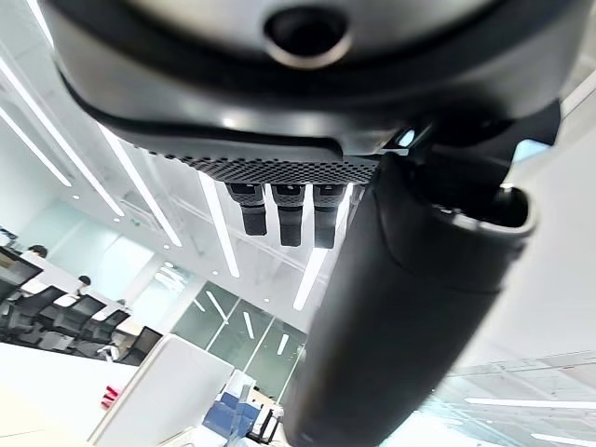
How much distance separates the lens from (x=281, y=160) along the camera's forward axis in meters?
0.070

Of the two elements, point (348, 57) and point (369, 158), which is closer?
point (348, 57)

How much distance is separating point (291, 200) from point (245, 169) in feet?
0.207

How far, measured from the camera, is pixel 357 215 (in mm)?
60

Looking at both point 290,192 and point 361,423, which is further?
point 290,192

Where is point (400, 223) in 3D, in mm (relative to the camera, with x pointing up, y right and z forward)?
(2, 16, 49)

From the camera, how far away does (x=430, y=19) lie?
3.8 cm

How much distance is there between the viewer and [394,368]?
61 mm

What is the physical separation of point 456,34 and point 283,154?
0.037 meters

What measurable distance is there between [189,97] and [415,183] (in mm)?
42

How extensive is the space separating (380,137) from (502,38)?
2.3 cm

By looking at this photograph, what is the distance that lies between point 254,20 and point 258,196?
0.116 metres

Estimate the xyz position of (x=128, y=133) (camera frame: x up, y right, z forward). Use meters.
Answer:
(0.021, -0.037, 0.058)

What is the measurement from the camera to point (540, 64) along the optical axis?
4.1 centimetres

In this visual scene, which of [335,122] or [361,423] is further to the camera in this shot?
[361,423]

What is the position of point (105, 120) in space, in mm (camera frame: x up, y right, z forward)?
(23, -41, 56)

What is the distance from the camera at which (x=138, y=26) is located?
0.133 ft

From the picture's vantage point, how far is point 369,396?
6.7 centimetres

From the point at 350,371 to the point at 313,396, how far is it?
1.8 cm

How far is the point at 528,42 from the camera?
0.038 m

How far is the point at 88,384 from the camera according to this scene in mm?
864

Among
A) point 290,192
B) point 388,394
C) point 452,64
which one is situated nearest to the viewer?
point 452,64

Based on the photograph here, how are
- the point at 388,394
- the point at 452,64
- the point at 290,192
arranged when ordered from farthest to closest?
the point at 290,192 > the point at 388,394 > the point at 452,64
